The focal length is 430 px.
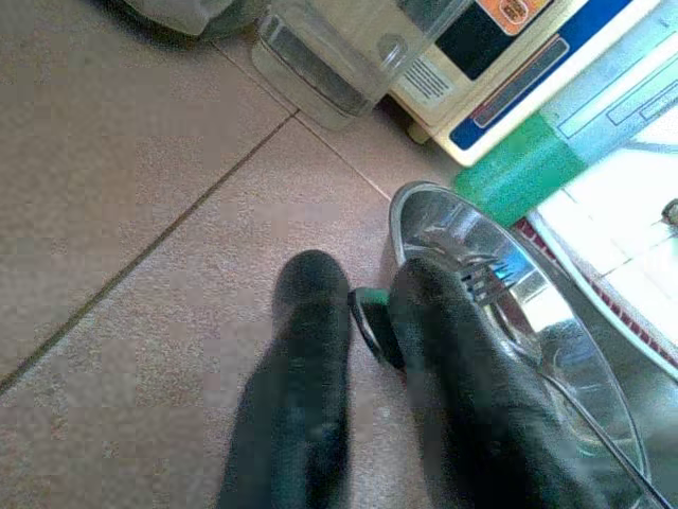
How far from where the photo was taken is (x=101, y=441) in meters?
0.092

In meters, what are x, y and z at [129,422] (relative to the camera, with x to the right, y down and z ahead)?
(-0.049, 0.039, 0.098)

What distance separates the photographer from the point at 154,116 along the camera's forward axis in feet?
0.524

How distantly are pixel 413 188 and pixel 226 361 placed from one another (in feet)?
0.399

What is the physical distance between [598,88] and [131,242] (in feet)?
0.945

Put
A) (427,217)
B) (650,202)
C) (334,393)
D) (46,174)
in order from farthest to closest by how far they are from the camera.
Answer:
(650,202) > (427,217) > (46,174) > (334,393)

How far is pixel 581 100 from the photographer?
0.276 meters

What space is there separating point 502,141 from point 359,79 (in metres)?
0.122

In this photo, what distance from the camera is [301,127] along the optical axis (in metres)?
0.234

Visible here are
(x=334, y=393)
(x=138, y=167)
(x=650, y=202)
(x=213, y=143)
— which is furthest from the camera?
(x=650, y=202)

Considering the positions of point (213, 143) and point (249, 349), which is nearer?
point (249, 349)

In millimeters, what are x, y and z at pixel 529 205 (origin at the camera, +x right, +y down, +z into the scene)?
(143, -38, 325)

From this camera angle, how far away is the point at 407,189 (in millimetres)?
197

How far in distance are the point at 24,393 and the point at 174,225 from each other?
64 millimetres

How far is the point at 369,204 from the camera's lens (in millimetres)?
233

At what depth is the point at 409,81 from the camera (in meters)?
0.294

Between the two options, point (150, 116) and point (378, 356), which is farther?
point (150, 116)

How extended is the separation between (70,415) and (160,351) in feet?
0.081

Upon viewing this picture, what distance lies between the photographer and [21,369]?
9.0 centimetres

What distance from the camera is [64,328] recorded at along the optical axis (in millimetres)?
99

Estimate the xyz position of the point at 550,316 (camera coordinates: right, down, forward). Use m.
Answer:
(0.124, 0.037, 0.253)

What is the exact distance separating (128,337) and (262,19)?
0.624ft

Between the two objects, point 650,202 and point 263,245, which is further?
point 650,202
